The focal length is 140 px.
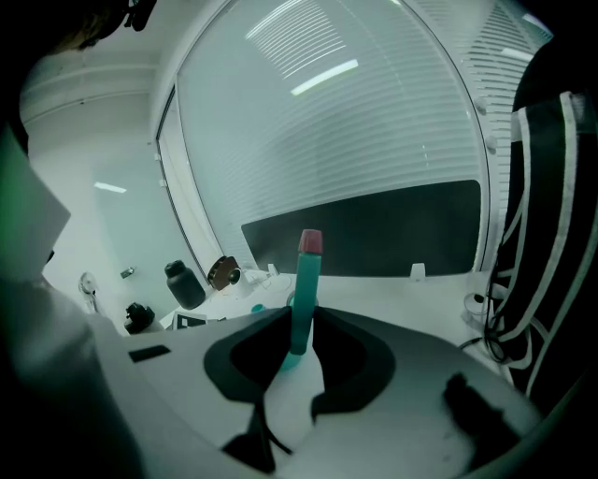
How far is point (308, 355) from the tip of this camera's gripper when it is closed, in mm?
237

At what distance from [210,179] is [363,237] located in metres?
0.812

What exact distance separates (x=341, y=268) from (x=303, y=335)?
37.3 centimetres

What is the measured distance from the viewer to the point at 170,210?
133.9 centimetres

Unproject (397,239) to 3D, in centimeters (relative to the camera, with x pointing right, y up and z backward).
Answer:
(24.9, -0.1, -32.1)

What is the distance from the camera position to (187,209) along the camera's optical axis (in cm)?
147.5

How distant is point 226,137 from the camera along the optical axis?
50.8cm

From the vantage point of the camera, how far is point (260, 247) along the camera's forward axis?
60.8 centimetres

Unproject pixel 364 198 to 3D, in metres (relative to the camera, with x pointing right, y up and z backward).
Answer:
(0.157, 0.100, -0.322)

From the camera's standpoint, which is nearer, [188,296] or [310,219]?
[310,219]

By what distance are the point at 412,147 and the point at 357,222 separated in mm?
243

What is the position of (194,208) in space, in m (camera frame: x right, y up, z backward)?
(-1.278, 0.378, -1.442)

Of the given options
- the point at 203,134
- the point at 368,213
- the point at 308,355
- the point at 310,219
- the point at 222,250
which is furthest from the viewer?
the point at 222,250

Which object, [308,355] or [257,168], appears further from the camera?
[257,168]

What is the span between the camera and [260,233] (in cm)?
56.6

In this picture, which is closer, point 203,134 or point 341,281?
point 341,281

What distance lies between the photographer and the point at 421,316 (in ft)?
0.756

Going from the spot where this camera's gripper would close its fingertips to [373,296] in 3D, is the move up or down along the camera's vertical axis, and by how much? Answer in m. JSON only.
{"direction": "down", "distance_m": 0.101}

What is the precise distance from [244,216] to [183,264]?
0.372 metres

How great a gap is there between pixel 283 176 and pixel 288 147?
3.87 inches

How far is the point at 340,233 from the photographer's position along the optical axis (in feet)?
1.293

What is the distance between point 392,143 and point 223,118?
26.84 inches

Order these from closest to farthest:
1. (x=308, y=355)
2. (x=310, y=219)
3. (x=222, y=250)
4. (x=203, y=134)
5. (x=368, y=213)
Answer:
(x=308, y=355) → (x=368, y=213) → (x=310, y=219) → (x=203, y=134) → (x=222, y=250)

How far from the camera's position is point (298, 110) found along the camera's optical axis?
342 mm

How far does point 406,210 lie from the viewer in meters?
0.283

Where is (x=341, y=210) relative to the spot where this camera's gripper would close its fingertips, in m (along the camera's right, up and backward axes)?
(0.115, 0.132, -0.257)

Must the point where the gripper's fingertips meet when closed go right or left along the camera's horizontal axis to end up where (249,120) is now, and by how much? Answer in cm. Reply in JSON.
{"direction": "left", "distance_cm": 19.1}
